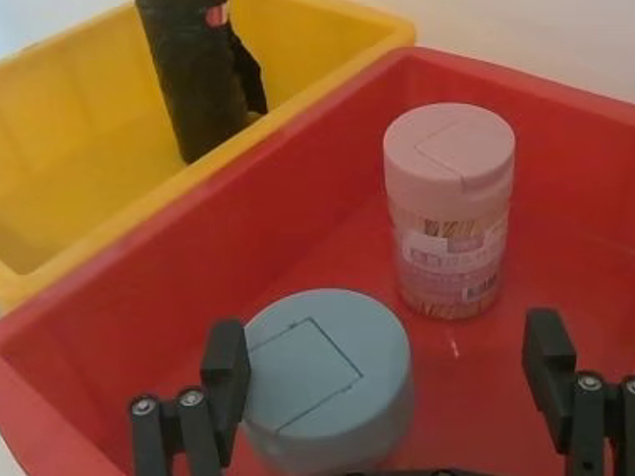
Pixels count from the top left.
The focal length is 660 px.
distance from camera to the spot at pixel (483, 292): 27 cm
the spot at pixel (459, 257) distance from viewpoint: 25 cm
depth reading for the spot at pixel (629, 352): 26 cm
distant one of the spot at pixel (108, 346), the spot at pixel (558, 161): The spot at pixel (558, 161)
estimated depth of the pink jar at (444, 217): 24 cm
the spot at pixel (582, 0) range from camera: 34 cm
